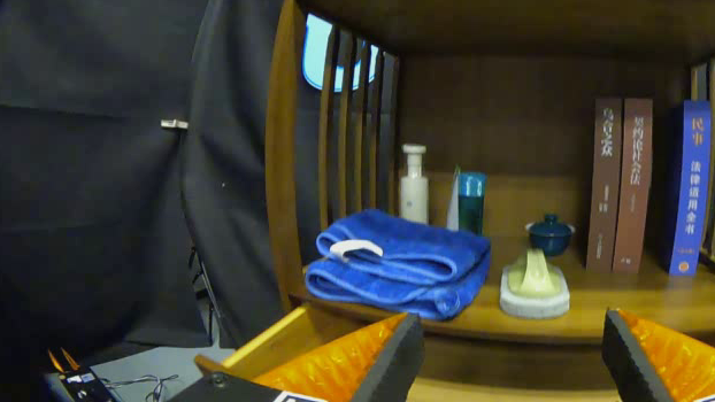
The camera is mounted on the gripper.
Checking: how far is the small blue lidded pot near (x=552, y=233) from the white pump bottle near (x=415, y=185) in centimeters?
21.6 cm or so.

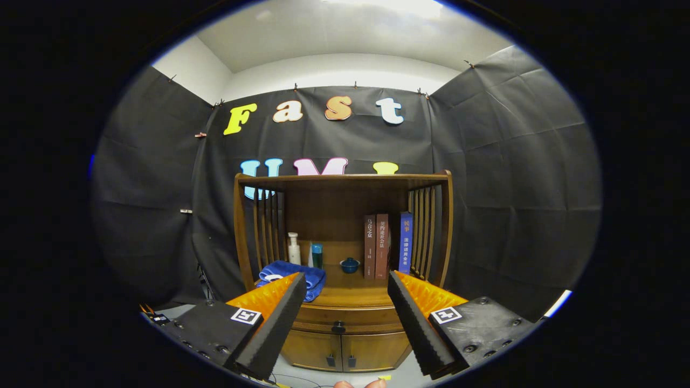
Checking: how far is the countertop near (x=350, y=295) from the shut drawer near (x=345, y=319) in centimeters?
9.6 cm or so.

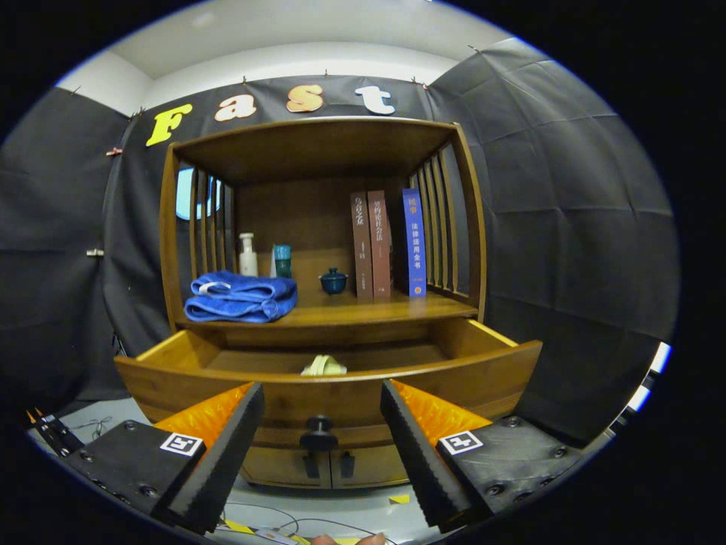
Checking: how far is the point at (x=141, y=297) from the point at (x=329, y=156) in centimeters?
117.8 cm or so.

